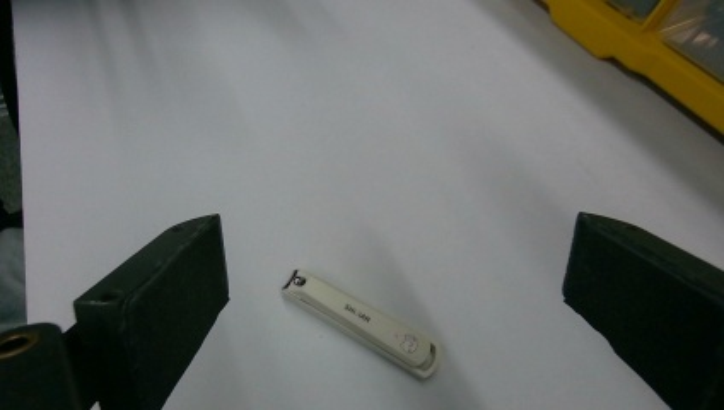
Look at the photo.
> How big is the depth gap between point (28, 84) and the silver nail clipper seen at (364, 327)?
7.9 cm.
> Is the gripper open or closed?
The gripper is open, with its two jaws wide apart.
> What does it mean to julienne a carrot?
Cut it into thin matchsticks.
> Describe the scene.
A pale nail clipper lies on a plain white surface between two dark gripper jaws. Part of a yellow object with clear panels shows in the top right corner. Some dark and greyish things are visible past the left edge of the surface.
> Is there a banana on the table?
No, there's no banana.
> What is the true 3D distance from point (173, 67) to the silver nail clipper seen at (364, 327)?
21.1 cm.
